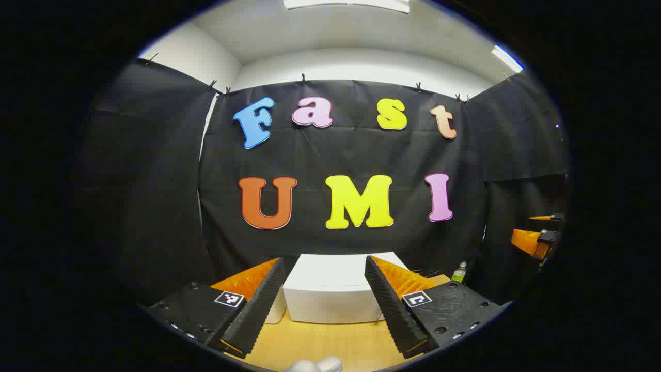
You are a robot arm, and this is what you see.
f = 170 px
camera to the spot at pixel [315, 136] distance pls
=> 802 millimeters.
If you stretched a string from the spot at pixel [387, 125] straight to the spot at pixel [315, 136], how long would it be?
=> 404 millimeters.
nearer the camera? the spot at pixel [436, 291] or the spot at pixel [387, 193]
=> The spot at pixel [436, 291].
depth of the spot at pixel [386, 132]
=> 821 millimeters.
How distant is the spot at pixel [216, 131] from the spot at pixel [387, 193]?
=> 1061 millimeters.
What is the direct line distance between the spot at pixel [192, 139] and the spot at pixel [386, 132]?
=> 1095 millimeters.
